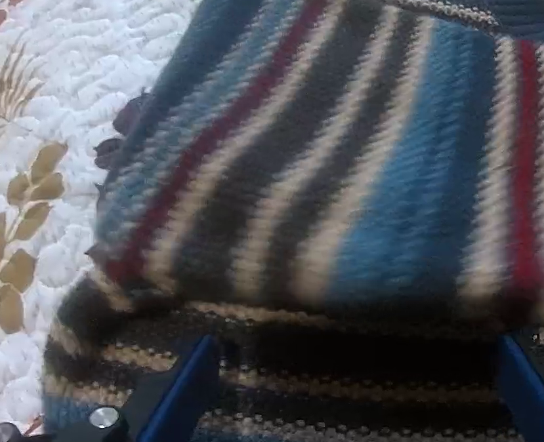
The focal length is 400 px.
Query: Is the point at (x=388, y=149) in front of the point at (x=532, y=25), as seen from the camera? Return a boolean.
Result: true
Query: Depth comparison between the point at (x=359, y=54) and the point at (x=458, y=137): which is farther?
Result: the point at (x=359, y=54)
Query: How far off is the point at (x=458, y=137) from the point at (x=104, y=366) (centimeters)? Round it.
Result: 16 centimeters
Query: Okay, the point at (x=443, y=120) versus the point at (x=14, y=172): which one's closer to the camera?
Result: the point at (x=443, y=120)
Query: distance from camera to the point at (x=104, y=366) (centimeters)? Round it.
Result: 14 centimeters
